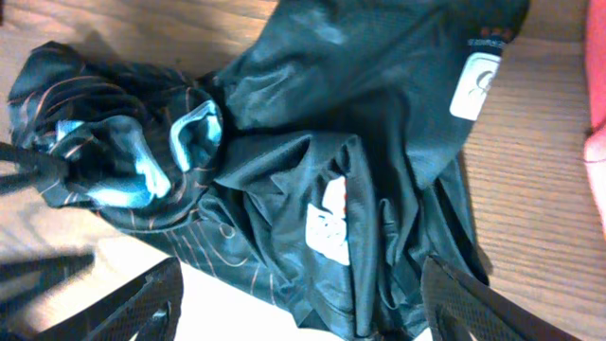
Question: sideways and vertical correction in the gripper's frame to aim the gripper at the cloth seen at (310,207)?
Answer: 6 millimetres right; 36 millimetres down

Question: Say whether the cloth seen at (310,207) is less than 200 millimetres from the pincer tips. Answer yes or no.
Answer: yes

